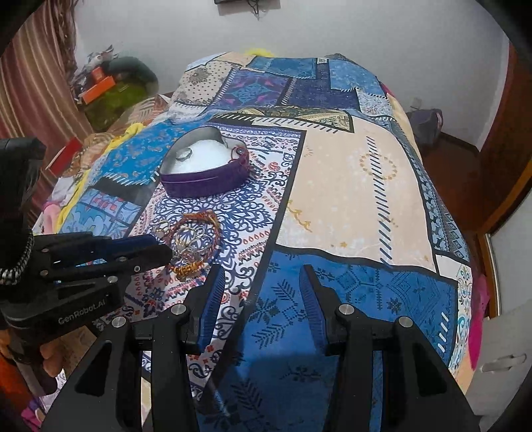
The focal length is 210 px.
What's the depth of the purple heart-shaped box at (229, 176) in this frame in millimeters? The depth is 208 millimetres.
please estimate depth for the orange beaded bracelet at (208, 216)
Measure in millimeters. Depth: 199 millimetres.
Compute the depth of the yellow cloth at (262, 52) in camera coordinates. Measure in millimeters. Its depth is about 1083 millimetres.
